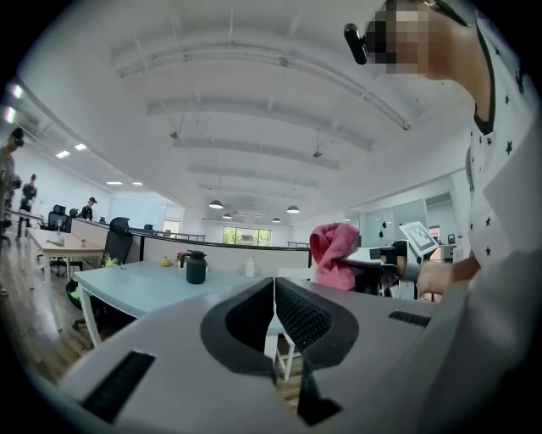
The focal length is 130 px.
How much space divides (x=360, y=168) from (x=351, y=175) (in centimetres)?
42.6

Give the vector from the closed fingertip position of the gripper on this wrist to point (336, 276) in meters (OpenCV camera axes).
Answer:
(0.098, 0.046, 0.073)

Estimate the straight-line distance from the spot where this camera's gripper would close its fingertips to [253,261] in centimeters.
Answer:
104.7

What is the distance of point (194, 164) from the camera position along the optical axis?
13.842ft

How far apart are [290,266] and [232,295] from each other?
131.1 centimetres

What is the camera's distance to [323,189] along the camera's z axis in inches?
204.76

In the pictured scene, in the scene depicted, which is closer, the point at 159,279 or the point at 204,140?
the point at 159,279

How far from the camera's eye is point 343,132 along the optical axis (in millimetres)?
2552

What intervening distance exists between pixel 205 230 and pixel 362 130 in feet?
23.639

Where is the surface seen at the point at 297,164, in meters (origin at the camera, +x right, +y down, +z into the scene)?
(0.908, -1.755, 4.195)

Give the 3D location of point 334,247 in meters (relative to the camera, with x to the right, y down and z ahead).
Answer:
(0.106, 0.053, 0.198)

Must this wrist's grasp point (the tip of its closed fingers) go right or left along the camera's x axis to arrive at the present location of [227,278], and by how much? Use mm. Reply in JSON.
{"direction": "left", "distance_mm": 370}

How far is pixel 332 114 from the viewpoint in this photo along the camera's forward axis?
85.11 inches

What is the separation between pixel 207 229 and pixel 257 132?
16.644 ft

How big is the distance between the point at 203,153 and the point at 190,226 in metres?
3.507

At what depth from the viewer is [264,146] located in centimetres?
355.3

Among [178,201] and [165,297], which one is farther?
[178,201]

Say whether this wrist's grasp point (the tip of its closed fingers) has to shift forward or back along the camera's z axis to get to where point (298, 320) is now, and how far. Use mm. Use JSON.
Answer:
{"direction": "back", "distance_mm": 38}

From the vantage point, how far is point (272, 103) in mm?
2066

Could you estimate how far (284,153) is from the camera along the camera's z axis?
3730 mm

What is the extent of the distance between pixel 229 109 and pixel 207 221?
527.6cm

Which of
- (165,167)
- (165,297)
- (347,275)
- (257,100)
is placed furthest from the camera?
(165,167)

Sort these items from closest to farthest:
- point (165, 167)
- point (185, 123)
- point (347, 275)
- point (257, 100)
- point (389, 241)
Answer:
point (347, 275), point (257, 100), point (185, 123), point (165, 167), point (389, 241)

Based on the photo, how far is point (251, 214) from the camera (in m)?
6.496

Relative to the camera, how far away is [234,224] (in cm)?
628.1

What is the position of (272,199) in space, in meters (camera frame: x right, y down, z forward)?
(0.047, -0.822, 6.507)

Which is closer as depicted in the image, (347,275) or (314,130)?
(347,275)
